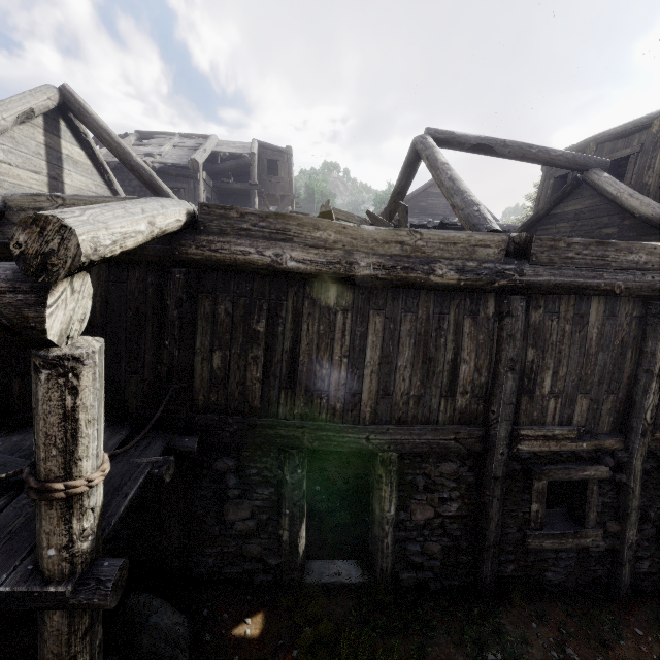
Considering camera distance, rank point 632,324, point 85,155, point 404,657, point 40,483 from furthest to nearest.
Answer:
point 85,155
point 632,324
point 404,657
point 40,483

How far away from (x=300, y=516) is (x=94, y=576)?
296 centimetres

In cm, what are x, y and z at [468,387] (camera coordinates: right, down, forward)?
(210, 87, 500)

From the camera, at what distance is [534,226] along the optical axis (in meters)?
11.0

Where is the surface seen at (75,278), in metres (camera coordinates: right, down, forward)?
(-1.88, -0.38, 2.44)

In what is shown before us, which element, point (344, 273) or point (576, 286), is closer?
point (344, 273)

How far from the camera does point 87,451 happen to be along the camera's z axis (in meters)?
2.48

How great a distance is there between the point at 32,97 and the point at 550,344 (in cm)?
1138

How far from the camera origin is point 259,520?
502 cm

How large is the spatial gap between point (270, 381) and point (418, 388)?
7.18ft

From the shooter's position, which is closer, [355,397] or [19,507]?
[19,507]

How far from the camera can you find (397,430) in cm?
496

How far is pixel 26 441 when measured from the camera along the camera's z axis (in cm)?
412

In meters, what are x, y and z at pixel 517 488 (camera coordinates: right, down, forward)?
(3.02, 2.55, 5.32)

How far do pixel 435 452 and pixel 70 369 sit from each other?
4.66m

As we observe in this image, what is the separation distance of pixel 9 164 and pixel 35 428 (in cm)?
777

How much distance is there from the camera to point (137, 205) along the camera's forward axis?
3.11 m

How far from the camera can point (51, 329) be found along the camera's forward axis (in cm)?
222

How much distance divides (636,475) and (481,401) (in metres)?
3.00

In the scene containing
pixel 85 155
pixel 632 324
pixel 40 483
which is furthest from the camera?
pixel 85 155

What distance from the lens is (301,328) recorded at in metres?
4.68

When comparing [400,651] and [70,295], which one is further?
[400,651]

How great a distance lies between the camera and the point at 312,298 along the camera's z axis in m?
4.65
